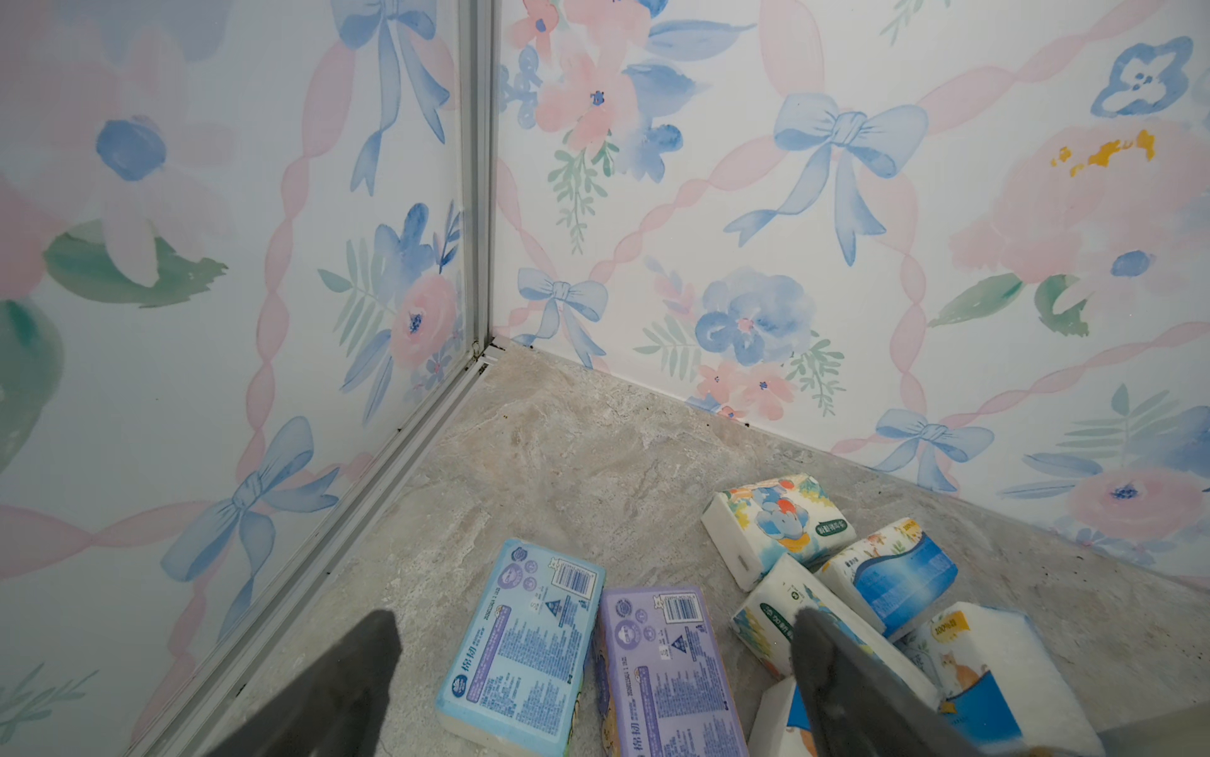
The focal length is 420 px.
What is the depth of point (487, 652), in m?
0.325
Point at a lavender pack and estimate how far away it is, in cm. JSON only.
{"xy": [662, 675], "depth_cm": 33.8}
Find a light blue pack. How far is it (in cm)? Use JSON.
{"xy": [524, 641], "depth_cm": 33.3}
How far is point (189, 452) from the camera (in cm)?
30.7
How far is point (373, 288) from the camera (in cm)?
44.6
